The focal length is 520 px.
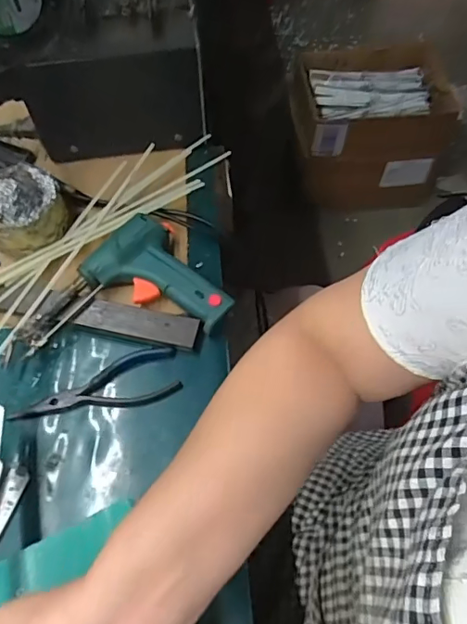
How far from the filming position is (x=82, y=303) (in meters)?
0.502

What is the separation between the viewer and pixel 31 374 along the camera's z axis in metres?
0.492

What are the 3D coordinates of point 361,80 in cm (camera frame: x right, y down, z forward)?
(31.6, -57.2, 126.9)

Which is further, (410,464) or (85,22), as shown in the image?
(85,22)

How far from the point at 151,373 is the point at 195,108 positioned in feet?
0.950

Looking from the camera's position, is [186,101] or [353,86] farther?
[353,86]

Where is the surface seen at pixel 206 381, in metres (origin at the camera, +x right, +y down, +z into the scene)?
(-0.025, 0.064, 0.483)

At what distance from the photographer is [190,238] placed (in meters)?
0.543

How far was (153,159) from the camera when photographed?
60.3 centimetres

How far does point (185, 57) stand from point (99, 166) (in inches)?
7.12

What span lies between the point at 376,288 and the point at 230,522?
164 millimetres

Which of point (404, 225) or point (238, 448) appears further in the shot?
point (404, 225)

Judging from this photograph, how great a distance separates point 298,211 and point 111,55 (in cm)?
90.0

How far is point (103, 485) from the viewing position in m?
0.442

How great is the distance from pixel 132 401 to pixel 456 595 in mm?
316

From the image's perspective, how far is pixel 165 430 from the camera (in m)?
0.457

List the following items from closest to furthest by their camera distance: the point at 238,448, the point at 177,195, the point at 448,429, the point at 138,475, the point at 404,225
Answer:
the point at 448,429 < the point at 238,448 < the point at 138,475 < the point at 177,195 < the point at 404,225

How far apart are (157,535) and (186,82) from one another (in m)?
0.427

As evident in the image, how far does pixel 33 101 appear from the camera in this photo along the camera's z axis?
0.530 m

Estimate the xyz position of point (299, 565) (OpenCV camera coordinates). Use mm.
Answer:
(65, 247, 519)

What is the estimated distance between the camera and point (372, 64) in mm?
1275

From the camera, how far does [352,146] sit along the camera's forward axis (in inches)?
45.86

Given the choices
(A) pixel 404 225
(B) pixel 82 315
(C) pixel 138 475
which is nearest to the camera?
(C) pixel 138 475
